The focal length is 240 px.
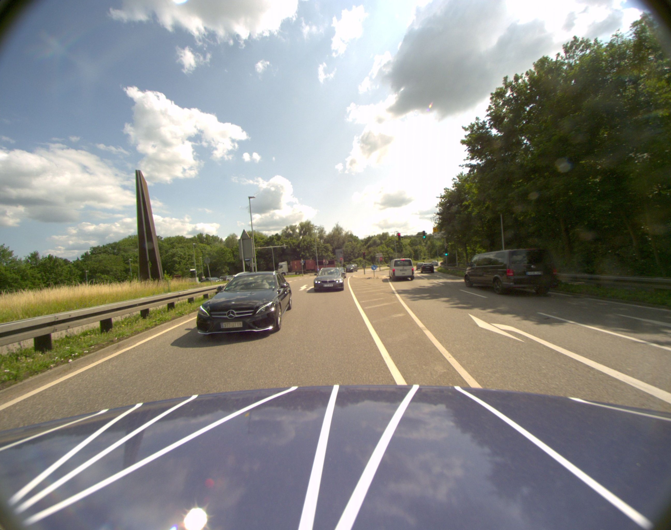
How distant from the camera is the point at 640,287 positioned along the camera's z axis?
7586mm

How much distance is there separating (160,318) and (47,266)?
86.6 metres

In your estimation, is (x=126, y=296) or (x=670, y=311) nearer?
(x=670, y=311)

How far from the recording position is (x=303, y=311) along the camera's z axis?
28.5 feet

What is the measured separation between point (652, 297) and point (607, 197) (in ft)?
15.5

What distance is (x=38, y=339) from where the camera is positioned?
3.92 meters

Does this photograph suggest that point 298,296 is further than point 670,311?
Yes

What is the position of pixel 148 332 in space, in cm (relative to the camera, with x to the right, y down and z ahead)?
(-486, 167, 609)

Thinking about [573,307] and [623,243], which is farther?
[623,243]

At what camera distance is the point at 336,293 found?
14.0 metres

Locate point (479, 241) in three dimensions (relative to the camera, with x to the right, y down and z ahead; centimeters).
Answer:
(1618, -296, 2669)

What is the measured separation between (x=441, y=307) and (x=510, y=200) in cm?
945

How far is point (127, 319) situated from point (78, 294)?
9899mm

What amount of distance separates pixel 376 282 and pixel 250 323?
16.1m

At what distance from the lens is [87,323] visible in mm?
4794

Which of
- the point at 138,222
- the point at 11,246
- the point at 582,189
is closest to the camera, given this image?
the point at 582,189

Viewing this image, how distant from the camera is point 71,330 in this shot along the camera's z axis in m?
4.45

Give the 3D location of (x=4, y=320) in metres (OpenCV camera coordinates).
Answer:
(-12.58, 2.01, 8.92)

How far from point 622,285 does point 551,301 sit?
6.53ft

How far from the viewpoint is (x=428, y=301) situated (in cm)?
994

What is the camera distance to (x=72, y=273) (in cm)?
6420

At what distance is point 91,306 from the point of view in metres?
12.1

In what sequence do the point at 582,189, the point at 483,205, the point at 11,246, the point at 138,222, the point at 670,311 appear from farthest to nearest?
the point at 11,246 → the point at 138,222 → the point at 483,205 → the point at 582,189 → the point at 670,311
